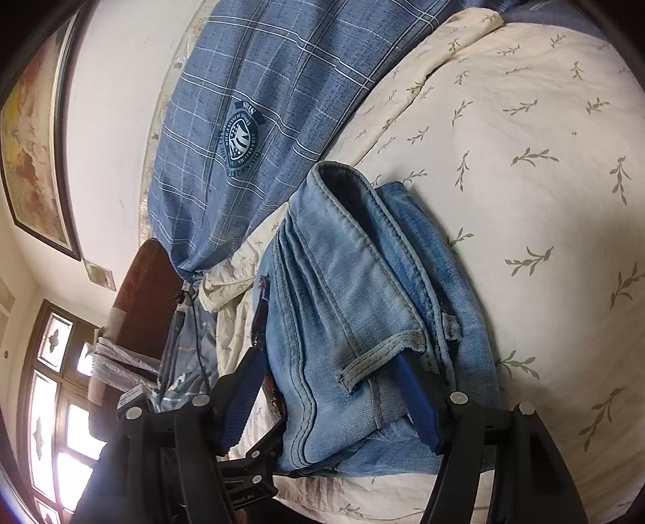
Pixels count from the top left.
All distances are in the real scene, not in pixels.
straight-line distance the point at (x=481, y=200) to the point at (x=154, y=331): 1172mm
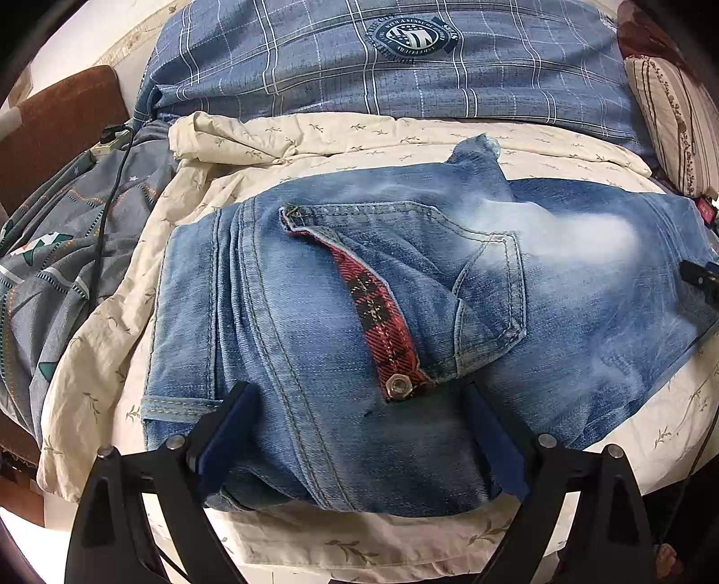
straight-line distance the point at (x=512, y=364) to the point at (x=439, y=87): 458mm
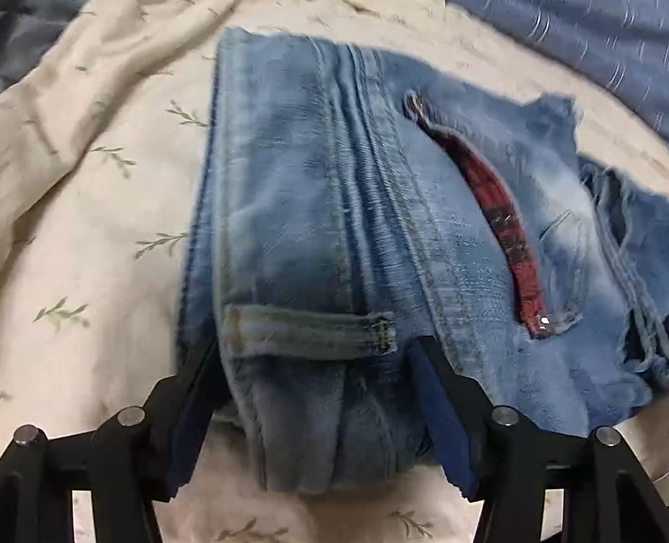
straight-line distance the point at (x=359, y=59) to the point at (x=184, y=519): 191mm
